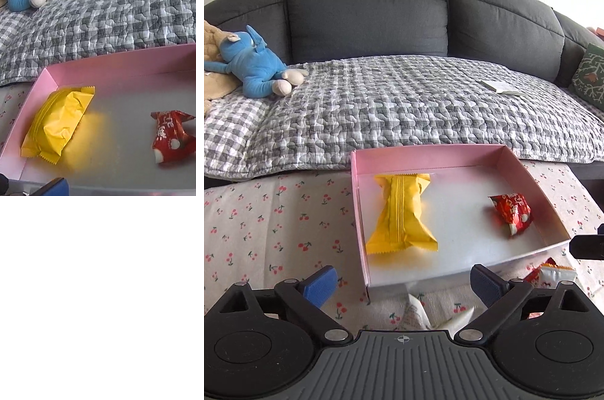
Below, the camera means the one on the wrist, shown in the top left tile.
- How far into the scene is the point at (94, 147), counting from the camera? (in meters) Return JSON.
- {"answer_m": 0.315}
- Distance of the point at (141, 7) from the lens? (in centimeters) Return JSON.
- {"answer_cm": 38.5}
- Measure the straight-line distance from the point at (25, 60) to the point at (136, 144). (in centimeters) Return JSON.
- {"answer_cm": 28.8}
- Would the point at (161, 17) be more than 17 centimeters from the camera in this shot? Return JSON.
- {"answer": true}
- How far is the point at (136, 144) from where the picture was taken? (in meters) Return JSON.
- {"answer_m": 0.293}
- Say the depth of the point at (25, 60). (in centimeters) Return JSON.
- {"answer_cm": 47.6}
